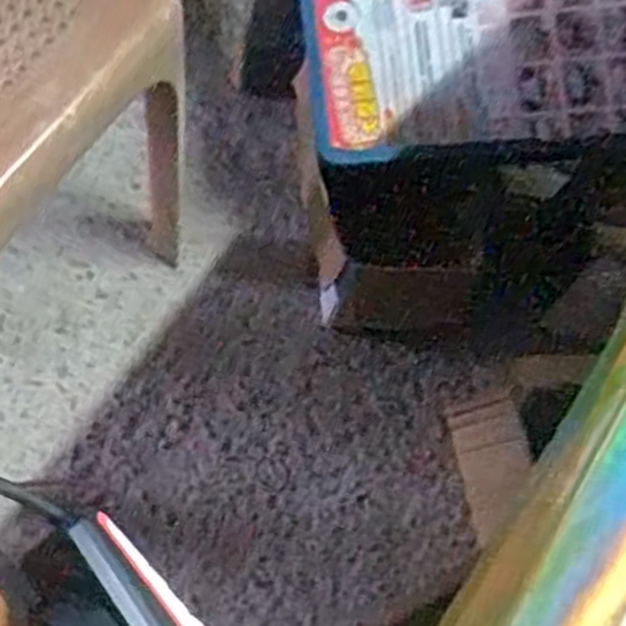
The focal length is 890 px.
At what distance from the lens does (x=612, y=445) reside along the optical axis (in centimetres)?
43.1

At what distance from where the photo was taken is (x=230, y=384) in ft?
3.166

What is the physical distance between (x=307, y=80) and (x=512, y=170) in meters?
0.250

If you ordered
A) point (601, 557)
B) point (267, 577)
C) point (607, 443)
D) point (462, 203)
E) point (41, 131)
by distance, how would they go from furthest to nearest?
1. point (462, 203)
2. point (267, 577)
3. point (41, 131)
4. point (607, 443)
5. point (601, 557)

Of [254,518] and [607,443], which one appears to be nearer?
[607,443]

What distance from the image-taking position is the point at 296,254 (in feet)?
3.398

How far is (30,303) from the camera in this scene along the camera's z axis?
96.8cm

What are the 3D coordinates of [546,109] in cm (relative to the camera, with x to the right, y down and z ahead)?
(22.8, -20.0, 96.2)

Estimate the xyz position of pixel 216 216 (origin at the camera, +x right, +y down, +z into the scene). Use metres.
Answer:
(-0.116, -0.112, 1.056)

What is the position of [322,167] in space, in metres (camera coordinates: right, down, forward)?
(0.007, -0.159, 1.017)

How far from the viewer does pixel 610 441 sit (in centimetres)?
43.3

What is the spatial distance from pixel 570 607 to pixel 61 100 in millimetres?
444

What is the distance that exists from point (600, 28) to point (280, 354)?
0.456m

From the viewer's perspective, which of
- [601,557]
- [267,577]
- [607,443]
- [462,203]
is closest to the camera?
[601,557]

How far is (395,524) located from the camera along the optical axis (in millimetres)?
922

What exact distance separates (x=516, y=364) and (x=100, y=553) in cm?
70.2

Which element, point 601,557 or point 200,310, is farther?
point 200,310

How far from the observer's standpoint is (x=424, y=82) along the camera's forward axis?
3.304 feet

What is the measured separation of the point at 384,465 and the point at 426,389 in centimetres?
9.9

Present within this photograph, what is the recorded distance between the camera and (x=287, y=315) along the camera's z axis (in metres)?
1.021

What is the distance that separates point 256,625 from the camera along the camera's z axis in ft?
2.811

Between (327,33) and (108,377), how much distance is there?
0.433 m

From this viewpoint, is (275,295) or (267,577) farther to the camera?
(275,295)
